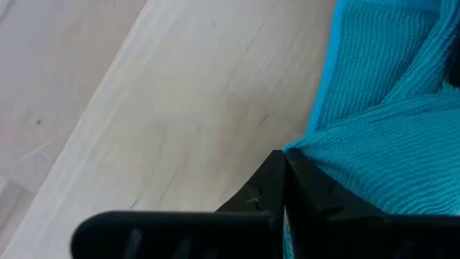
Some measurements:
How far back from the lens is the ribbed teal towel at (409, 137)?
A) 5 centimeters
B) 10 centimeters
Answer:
B)
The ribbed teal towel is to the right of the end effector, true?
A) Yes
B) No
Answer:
A)
